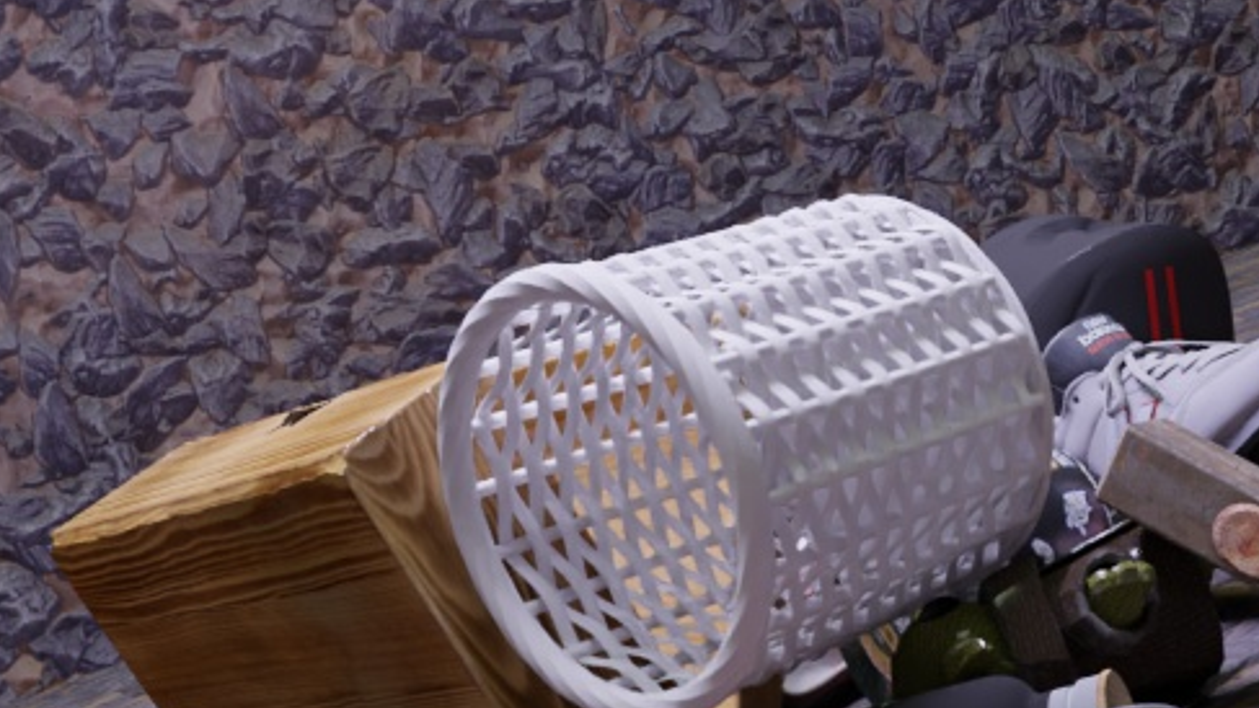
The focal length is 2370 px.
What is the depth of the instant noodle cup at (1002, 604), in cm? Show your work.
Edges: (865, 699), (1095, 473)
True span ~ 16.0 cm
Span in the image = sqrt((1095 - 865)**2 + (699 - 473)**2) = 322 px
Depth = focal length * true span / span in the image = 2370 * 16.0 / 322 = 117.8 cm
